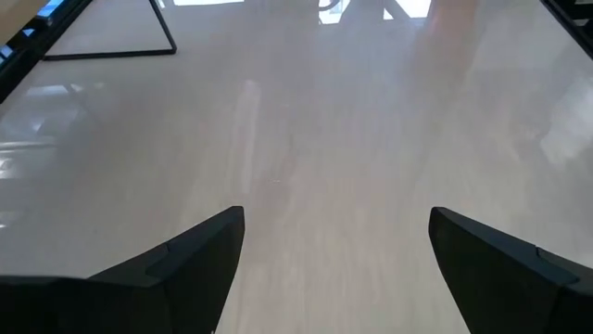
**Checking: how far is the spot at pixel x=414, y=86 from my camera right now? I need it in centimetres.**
33.7 centimetres from the camera.

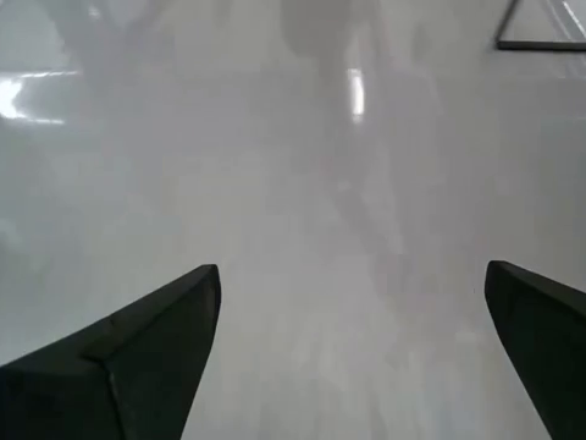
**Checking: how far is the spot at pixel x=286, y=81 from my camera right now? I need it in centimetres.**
31.9 centimetres from the camera.

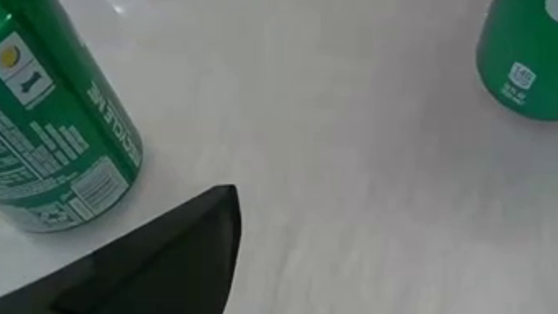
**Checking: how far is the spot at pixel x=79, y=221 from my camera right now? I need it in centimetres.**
24.0 centimetres from the camera.

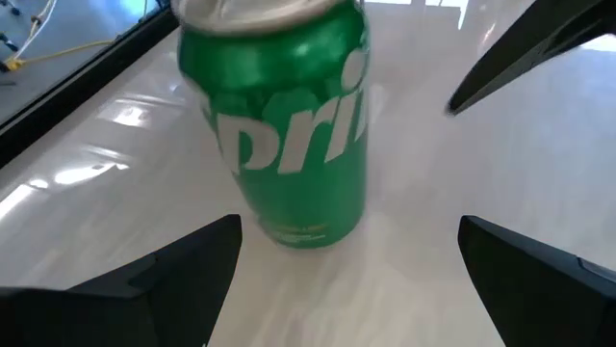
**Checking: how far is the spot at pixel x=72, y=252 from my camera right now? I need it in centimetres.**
18.0 centimetres from the camera.

